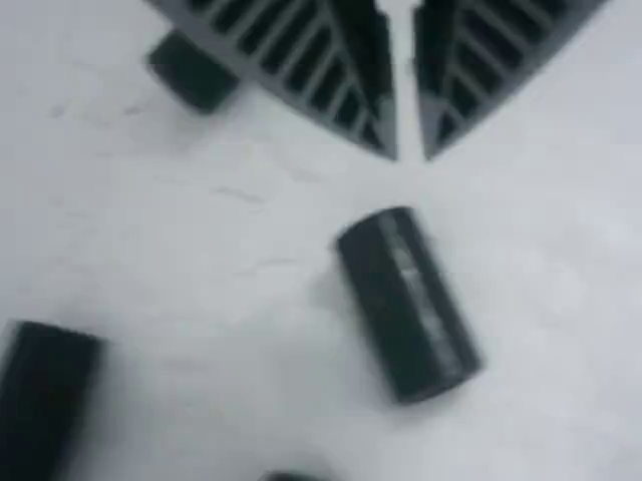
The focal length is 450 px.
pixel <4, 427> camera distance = 16.9 centimeters.
